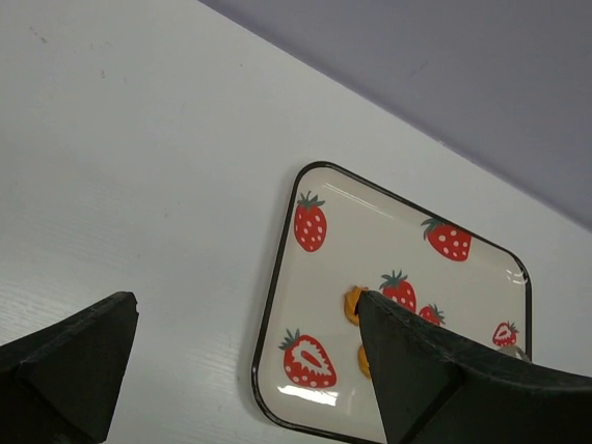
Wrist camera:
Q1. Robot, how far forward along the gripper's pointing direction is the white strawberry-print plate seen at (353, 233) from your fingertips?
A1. Approximately 20.8 cm

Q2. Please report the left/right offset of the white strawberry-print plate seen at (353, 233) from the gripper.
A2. Right: 10.3 cm

